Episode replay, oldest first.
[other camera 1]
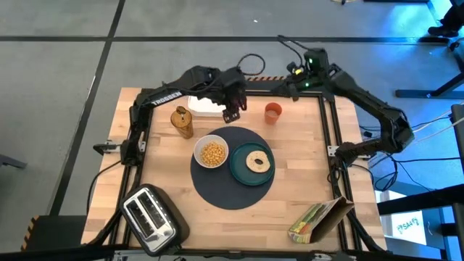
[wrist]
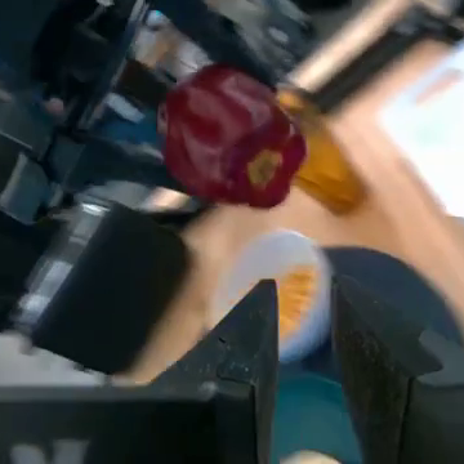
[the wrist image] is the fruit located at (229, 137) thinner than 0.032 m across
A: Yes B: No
B: No
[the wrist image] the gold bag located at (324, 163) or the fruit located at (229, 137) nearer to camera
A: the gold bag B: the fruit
B: the fruit
